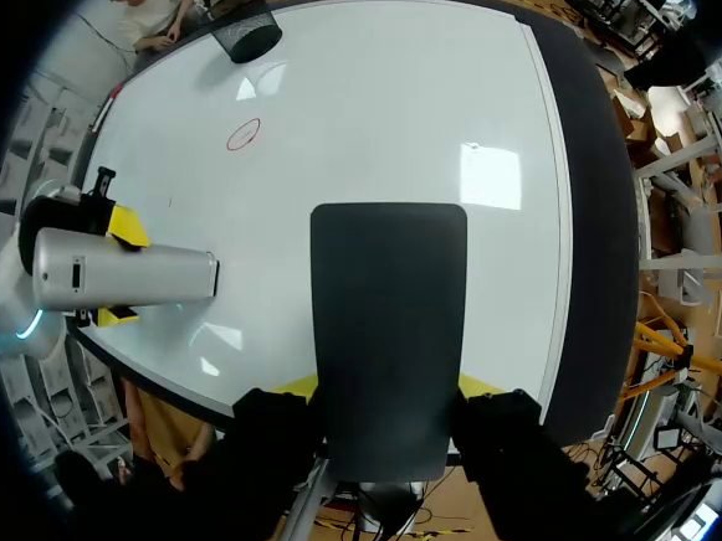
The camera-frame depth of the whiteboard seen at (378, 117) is 0.223 metres.
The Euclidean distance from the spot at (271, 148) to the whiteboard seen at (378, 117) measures 0.112 metres.
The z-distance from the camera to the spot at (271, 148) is 0.238 metres.
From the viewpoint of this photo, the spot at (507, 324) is 0.206 metres away.
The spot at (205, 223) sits 0.248 metres from the camera.
